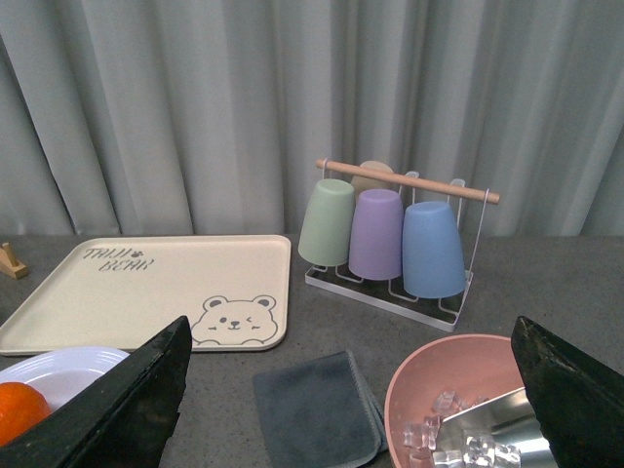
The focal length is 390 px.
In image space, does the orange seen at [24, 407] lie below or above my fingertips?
The orange seen at [24, 407] appears below the fingertips in the photo.

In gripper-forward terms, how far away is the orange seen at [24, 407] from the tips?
Estimated 153 millimeters.

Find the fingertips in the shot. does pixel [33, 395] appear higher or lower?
Pixel [33, 395] is lower in the shot.

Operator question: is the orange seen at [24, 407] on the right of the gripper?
no

